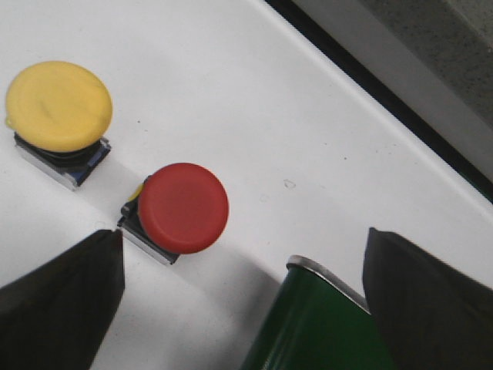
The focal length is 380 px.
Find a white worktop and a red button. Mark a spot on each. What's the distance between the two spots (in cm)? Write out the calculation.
White worktop: pixel (231, 92), depth ≈ 27.3 cm
Red button: pixel (183, 207), depth ≈ 16.0 cm
Offset in the image plane ≈ 7.3 cm
Depth offset = 27.3 - 16.0 = 11.3 cm
Distance = sqrt(offset in the image plane^2 + depth offset^2) = sqrt(7.3^2 + 11.3^2) = 13.5 cm
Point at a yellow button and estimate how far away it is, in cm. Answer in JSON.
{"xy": [58, 105], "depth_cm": 15.1}
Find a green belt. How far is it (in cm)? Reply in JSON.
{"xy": [315, 324], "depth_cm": 17.4}
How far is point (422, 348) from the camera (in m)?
0.08
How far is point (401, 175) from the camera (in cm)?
31.5
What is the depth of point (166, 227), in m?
0.15
